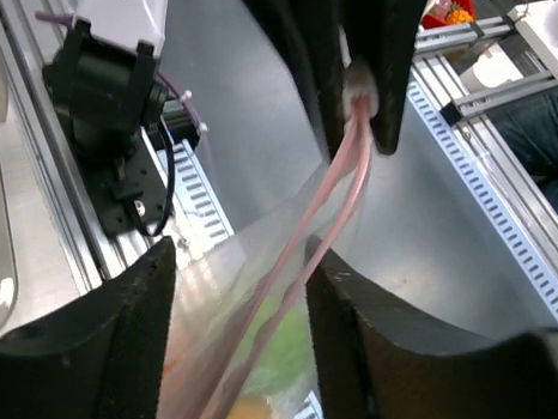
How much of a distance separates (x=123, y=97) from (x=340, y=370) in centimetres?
29.6

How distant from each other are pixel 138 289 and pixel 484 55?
835 millimetres

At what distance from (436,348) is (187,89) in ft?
1.66

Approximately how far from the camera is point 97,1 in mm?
315

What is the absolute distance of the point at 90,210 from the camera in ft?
1.41

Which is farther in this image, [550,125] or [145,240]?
[550,125]

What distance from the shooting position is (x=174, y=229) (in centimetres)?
45.3

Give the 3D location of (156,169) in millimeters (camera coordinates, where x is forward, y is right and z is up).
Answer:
(462, -124, 41)

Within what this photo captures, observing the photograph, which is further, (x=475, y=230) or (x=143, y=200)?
(x=475, y=230)

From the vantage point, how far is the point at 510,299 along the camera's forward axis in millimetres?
586

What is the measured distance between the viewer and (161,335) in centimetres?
12.2

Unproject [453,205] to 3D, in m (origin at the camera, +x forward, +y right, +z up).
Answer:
(0.617, 0.222, 0.006)

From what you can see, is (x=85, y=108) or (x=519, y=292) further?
(x=519, y=292)

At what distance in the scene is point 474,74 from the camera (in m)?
0.75

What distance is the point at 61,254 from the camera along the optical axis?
404 mm

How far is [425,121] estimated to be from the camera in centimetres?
66.5

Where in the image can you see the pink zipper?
(343, 200)

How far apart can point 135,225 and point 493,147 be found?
528 mm
